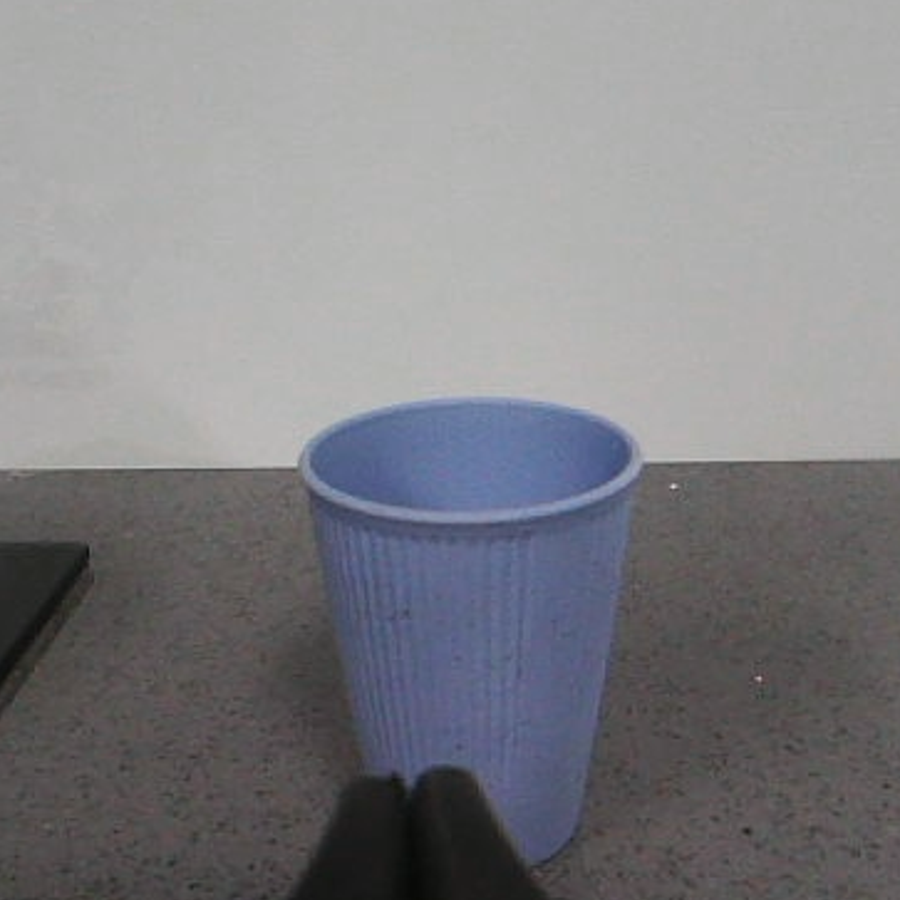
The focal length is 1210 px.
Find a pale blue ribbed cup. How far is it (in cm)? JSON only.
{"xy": [457, 603], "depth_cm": 26.3}
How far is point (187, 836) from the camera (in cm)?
32.8
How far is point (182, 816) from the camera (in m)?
0.34
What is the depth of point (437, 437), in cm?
32.6
